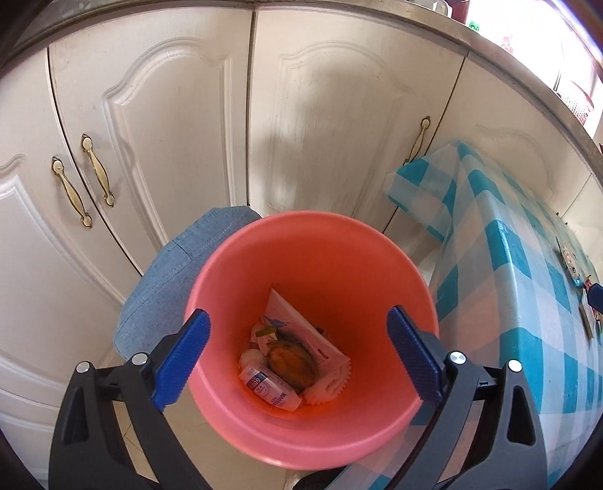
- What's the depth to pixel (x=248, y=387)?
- 27.7 cm.
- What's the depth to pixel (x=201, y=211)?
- 53.3 cm.
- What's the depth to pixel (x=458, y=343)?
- 15.2 cm.
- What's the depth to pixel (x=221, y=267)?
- 18.9 cm.
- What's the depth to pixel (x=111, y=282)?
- 32.9 cm.
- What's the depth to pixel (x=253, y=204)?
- 73.7 cm.
